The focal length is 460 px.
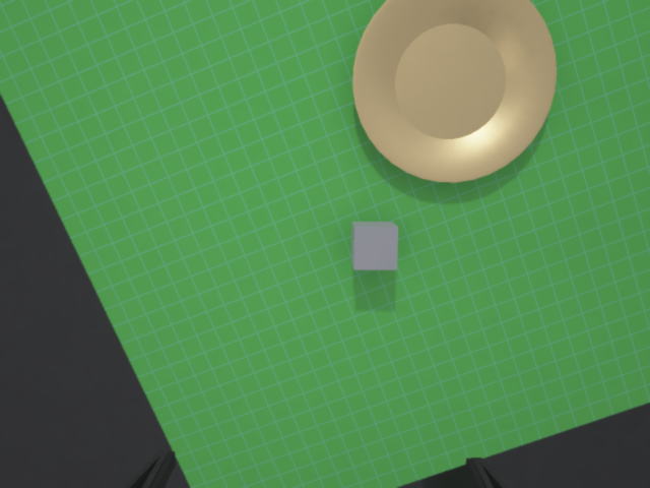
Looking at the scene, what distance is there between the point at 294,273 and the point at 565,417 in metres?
0.282

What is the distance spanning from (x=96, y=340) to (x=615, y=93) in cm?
139.4

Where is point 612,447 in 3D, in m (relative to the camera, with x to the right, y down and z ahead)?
(0.876, 0.619, 1.384)

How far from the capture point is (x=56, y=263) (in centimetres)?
130.8

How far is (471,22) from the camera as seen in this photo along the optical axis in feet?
1.175

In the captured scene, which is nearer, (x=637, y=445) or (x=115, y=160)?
(x=115, y=160)

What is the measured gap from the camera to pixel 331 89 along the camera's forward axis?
37.3cm

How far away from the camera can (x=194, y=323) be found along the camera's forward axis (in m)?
0.407

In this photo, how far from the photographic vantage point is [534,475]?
4.600ft

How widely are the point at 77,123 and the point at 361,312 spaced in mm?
288

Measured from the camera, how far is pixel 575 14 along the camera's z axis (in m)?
0.361

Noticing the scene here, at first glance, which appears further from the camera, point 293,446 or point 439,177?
point 293,446

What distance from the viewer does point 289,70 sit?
0.371 metres

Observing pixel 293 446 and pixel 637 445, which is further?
pixel 637 445

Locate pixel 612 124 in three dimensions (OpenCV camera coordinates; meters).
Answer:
(0.237, -0.098, 0.375)

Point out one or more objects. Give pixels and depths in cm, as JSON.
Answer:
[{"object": "block", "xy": [375, 245], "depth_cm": 35.9}, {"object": "plate", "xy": [454, 84], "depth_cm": 36.7}]

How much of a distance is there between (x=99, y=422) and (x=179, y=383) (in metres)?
1.194

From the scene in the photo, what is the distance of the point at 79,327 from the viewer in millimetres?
1339
